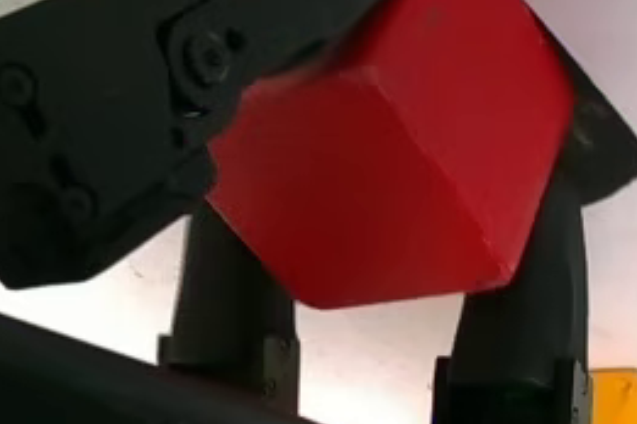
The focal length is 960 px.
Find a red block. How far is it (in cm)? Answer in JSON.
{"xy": [384, 171], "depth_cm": 13.2}
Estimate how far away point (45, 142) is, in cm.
8.2
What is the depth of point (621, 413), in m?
0.23
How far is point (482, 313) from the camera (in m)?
0.14
